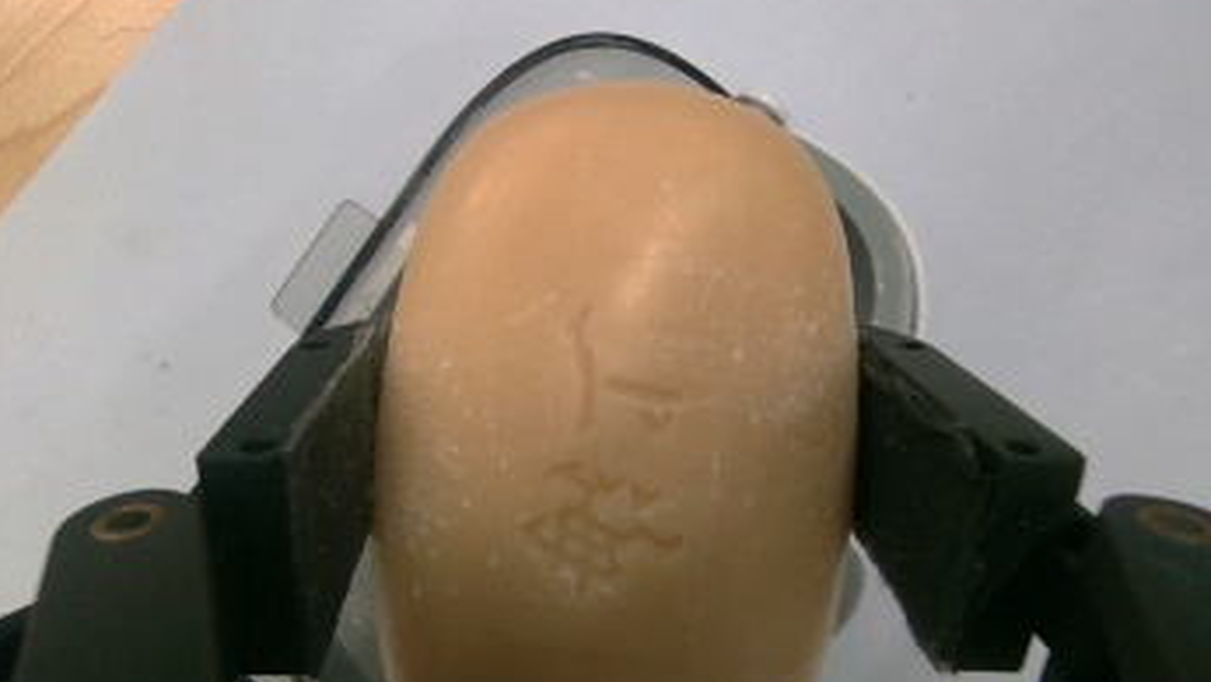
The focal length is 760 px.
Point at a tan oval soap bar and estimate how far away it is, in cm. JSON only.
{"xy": [614, 435], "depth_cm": 7.7}
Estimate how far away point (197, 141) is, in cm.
18.1
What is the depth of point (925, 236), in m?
0.17
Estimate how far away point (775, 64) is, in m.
0.18
